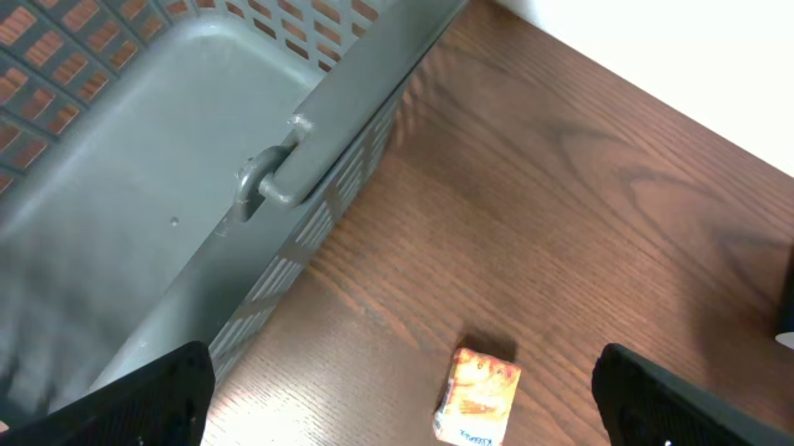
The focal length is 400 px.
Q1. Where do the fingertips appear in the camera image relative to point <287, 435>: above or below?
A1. above

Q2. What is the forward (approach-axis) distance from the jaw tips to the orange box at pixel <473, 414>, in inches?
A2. 5.9 inches

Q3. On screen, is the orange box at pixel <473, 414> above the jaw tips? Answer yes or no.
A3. no

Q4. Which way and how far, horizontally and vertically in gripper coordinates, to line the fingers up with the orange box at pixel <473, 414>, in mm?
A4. 58 millimeters right; 207 millimeters down

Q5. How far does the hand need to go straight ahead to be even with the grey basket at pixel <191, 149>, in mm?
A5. 297 millimeters

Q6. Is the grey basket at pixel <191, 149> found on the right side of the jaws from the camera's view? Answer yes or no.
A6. no

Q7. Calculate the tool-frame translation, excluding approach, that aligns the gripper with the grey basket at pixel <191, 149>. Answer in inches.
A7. 7.7 inches left; 1.2 inches down

